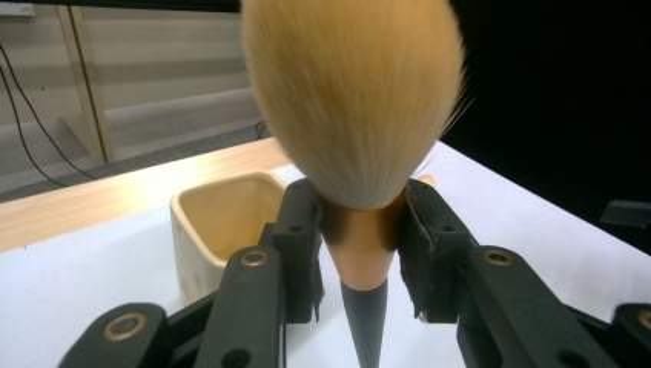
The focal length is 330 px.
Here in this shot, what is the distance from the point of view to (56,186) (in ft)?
3.982

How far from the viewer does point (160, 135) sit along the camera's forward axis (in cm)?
158.2

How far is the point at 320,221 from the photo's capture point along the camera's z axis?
0.301 feet

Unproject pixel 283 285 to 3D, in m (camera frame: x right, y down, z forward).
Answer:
(-0.009, 0.021, 0.067)

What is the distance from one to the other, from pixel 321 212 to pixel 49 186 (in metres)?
1.505

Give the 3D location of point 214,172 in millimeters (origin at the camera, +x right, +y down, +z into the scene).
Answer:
(-153, -16, 455)

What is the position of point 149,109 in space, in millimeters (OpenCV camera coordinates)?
(-785, -332, 1475)

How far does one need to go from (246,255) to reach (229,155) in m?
0.444

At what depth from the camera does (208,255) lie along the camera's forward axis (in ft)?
0.616

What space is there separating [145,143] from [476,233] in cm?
154.2

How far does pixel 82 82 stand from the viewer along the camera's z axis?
1.167 metres

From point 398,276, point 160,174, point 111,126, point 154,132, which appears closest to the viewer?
point 398,276

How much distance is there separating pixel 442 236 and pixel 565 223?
0.529m

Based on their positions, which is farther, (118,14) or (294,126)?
(118,14)

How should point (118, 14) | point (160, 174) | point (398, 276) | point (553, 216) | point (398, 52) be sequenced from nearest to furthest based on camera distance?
point (398, 52)
point (398, 276)
point (160, 174)
point (553, 216)
point (118, 14)

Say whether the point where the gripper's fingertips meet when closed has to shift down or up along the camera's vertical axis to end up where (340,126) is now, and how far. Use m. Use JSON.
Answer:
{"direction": "up", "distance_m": 0.019}

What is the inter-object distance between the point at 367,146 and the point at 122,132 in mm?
1646

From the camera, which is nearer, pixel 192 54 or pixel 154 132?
pixel 192 54

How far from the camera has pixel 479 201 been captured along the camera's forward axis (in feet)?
1.607

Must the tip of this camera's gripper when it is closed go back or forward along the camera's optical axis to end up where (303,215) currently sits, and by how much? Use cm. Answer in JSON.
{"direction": "back", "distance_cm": 2.9}

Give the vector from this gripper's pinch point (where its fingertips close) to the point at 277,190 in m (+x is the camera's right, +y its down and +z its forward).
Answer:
(-0.047, -0.002, 0.144)

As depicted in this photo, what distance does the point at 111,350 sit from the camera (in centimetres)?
5.0

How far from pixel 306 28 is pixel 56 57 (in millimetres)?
1399

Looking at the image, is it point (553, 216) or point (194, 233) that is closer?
point (194, 233)

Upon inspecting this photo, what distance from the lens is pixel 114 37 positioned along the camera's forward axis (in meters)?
1.175

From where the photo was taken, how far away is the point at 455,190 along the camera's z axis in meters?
0.500

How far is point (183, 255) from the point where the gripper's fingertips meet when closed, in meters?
0.153
